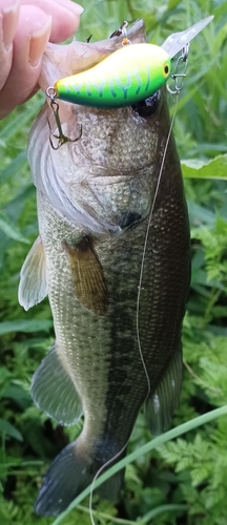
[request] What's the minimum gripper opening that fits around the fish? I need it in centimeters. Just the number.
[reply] 7.4
